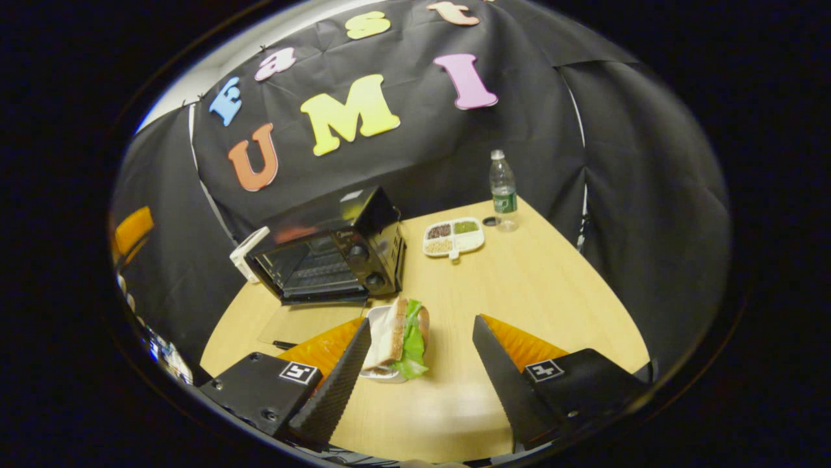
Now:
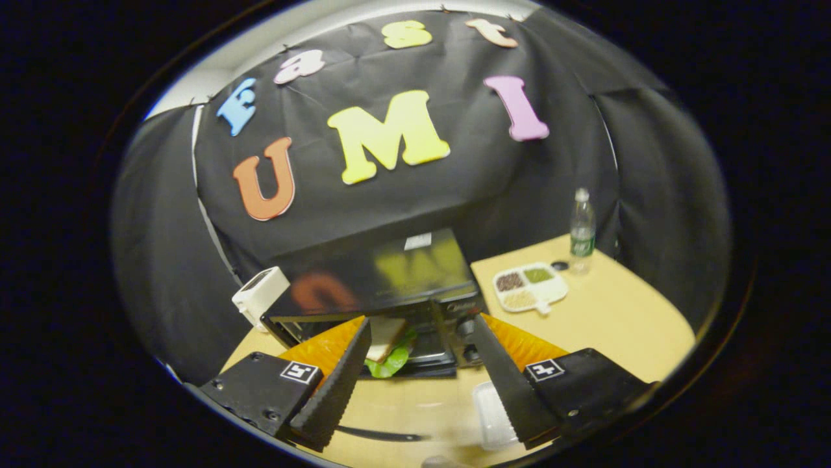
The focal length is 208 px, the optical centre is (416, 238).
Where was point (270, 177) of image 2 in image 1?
[258, 156]
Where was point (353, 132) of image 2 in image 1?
[320, 115]
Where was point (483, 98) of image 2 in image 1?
[433, 75]
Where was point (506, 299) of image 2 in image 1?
[429, 246]
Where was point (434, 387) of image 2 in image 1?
[355, 311]
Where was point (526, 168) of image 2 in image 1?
[474, 133]
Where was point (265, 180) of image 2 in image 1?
[254, 159]
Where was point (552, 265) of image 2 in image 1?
[484, 220]
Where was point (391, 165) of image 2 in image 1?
[351, 138]
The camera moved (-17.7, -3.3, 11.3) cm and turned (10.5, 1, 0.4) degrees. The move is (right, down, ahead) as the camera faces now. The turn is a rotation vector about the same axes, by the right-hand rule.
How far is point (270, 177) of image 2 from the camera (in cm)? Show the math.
Match in image 1: (258, 156)
Lens distortion: too large to triangulate
Depth by eye ≈ 57.6 cm
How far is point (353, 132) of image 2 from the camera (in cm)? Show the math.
Match in image 1: (320, 115)
Lens distortion: too large to triangulate
Depth by eye ≈ 55.7 cm
